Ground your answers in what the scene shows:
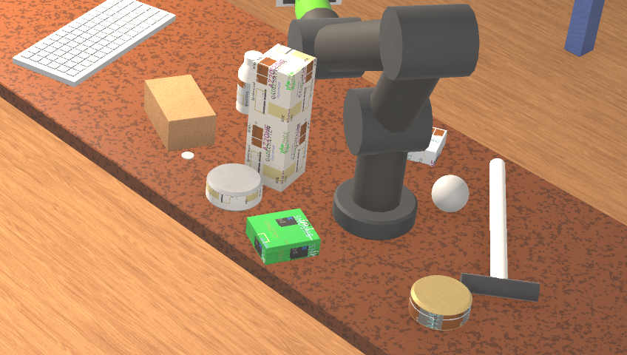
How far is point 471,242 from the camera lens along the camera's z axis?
209.6 cm

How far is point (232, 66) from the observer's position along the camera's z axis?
245.9 centimetres

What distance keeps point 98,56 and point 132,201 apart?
33.00 inches

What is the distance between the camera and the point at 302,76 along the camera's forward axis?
207.4 centimetres

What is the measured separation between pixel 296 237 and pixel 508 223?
0.346 metres

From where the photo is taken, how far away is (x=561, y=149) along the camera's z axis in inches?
140.17

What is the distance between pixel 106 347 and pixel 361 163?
953 millimetres

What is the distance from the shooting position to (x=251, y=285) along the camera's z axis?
9.838 ft

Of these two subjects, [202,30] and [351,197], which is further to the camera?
[202,30]

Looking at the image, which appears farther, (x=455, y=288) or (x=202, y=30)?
(x=202, y=30)

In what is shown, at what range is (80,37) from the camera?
246.5 cm

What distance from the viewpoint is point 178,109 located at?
2.221 meters

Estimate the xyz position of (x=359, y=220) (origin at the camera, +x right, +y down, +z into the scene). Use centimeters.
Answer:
(6.7, 6.3, 206.2)

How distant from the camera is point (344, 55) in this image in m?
2.048

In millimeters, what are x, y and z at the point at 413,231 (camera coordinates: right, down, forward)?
(149, 80, 2107)

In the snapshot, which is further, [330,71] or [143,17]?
[143,17]

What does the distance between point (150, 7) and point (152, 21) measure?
5.6cm
